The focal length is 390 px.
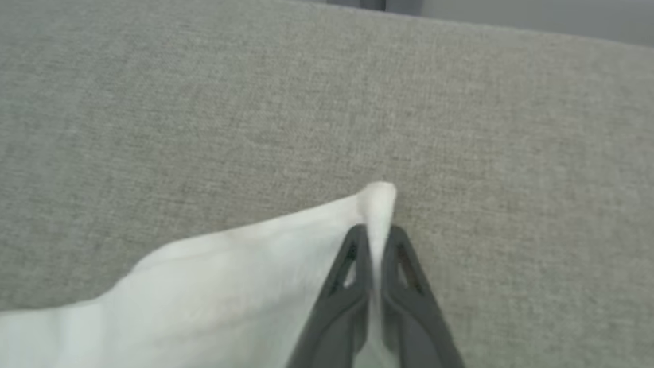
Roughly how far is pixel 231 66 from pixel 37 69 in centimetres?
6.6

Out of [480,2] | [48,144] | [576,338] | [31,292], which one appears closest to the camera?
[576,338]

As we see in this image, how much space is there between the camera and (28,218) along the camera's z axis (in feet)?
0.378

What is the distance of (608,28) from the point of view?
1.246 feet

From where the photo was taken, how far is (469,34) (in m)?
0.137

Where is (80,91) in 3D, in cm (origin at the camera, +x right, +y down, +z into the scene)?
(-7.8, -3.0, 13.6)

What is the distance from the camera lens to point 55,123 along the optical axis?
0.428ft

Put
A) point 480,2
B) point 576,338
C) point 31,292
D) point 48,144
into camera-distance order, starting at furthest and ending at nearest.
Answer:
point 480,2 → point 48,144 → point 31,292 → point 576,338

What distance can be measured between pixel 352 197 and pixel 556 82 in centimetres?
7.8

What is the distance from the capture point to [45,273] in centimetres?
10.7

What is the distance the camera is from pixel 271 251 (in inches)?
3.96

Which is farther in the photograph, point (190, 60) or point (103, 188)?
point (190, 60)

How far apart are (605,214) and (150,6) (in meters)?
0.169

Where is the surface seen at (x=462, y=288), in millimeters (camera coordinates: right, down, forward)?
(33, 26, 91)

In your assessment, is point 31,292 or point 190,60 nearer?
point 31,292

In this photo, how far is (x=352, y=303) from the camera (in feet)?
0.264

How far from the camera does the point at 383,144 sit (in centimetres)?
11.3

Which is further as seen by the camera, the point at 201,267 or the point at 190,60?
the point at 190,60

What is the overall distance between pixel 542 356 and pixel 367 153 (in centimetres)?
6.9

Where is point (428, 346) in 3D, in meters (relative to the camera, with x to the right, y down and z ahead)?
(0.018, 0.029, 0.066)

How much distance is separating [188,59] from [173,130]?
0.029 metres

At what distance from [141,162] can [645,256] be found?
14.1 centimetres

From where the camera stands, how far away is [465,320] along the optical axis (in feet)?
0.288
